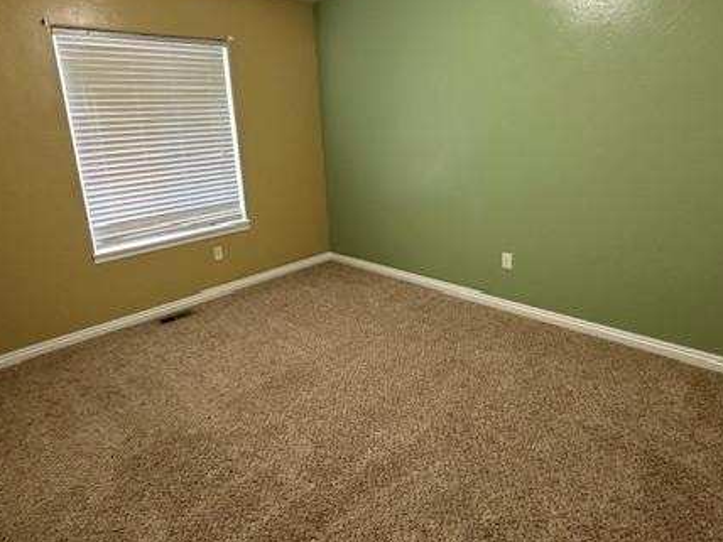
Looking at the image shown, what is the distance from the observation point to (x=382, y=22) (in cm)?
320

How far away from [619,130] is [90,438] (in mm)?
3019

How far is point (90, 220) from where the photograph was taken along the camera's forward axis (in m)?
2.85

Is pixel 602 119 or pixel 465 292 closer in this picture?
pixel 602 119

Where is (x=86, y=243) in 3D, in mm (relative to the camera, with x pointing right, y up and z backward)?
(-1824, 193, -2865)

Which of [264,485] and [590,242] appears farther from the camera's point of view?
[590,242]

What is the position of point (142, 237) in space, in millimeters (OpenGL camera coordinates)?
(-1599, 262, -3164)

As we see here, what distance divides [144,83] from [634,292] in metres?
3.33

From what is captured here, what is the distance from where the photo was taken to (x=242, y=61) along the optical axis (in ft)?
10.9

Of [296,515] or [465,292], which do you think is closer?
[296,515]

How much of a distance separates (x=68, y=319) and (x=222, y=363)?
116 centimetres

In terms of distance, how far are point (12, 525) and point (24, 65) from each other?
2334mm

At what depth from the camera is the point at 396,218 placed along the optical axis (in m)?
3.67

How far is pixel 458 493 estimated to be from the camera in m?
1.74

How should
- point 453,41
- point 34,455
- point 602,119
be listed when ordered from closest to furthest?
point 34,455 < point 602,119 < point 453,41

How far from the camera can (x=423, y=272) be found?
143 inches

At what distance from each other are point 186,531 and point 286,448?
1.57ft

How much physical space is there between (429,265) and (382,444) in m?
1.82

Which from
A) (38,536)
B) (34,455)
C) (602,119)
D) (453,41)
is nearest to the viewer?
(38,536)

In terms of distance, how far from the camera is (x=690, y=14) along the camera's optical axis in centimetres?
202

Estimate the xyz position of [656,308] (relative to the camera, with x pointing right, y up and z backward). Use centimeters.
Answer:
(158, -18, -253)

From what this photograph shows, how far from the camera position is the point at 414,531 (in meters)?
1.60

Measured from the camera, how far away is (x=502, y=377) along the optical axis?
242 centimetres
